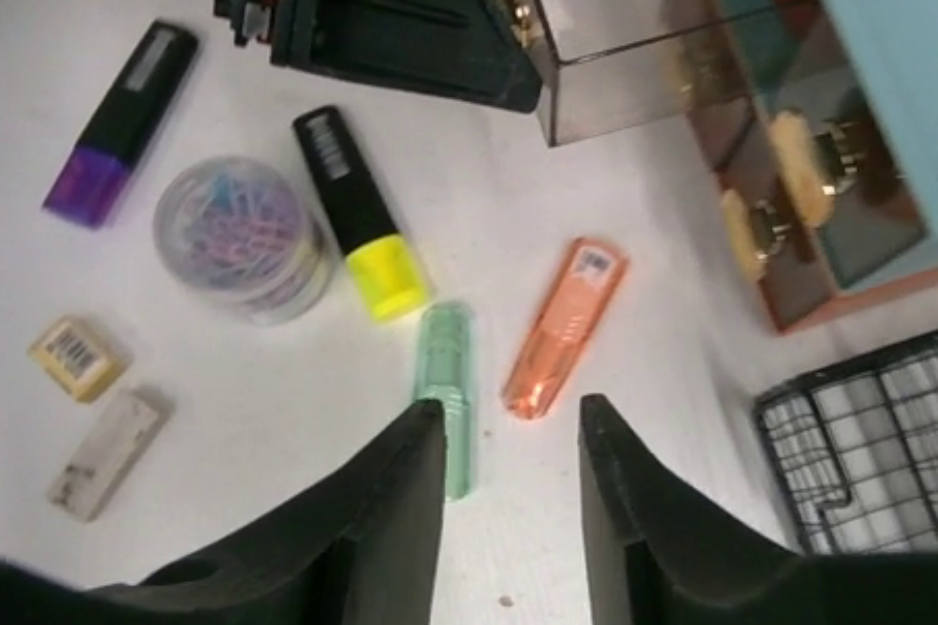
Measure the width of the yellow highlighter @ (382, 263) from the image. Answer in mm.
roughly 25 mm

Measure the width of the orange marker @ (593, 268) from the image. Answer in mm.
roughly 23 mm

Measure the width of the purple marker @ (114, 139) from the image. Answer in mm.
roughly 27 mm

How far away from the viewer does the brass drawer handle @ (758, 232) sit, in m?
0.329 m, roughly.

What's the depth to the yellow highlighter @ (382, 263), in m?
Somewhere near 0.355 m.

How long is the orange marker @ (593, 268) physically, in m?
Around 0.085 m long.

